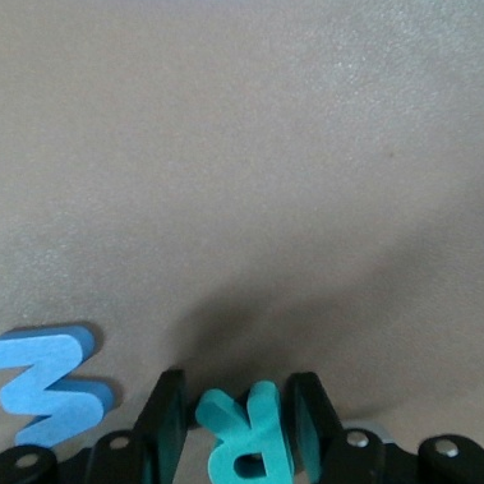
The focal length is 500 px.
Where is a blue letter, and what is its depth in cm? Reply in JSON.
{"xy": [68, 405], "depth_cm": 15.0}
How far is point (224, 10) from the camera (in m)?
0.142
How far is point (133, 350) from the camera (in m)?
0.155
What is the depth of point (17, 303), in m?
0.155
